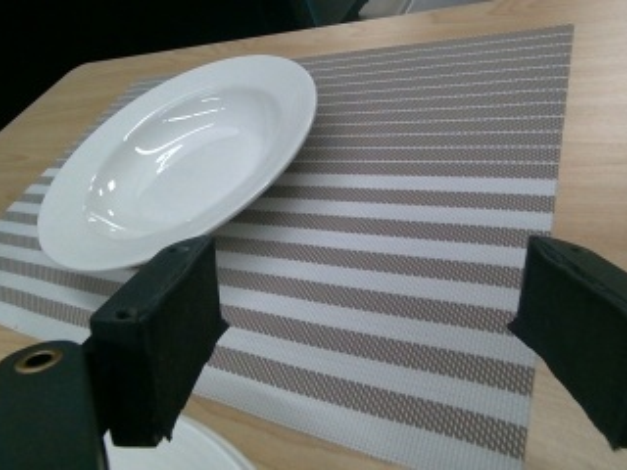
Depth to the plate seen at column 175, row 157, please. About 0.35 meters
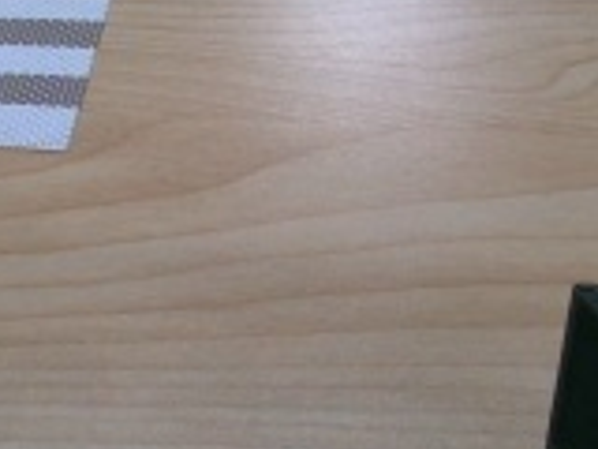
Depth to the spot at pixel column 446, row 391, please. About 0.15 meters
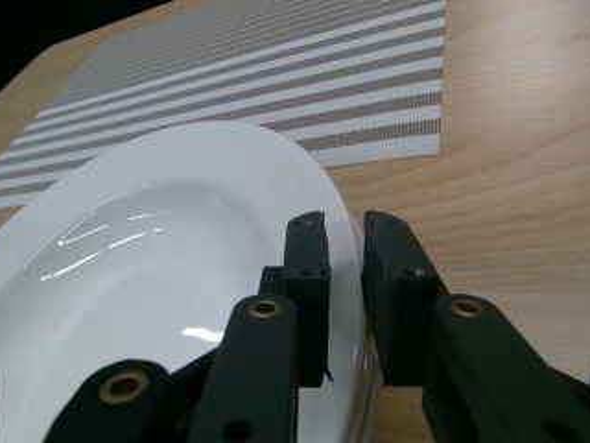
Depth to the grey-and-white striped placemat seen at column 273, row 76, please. About 0.30 meters
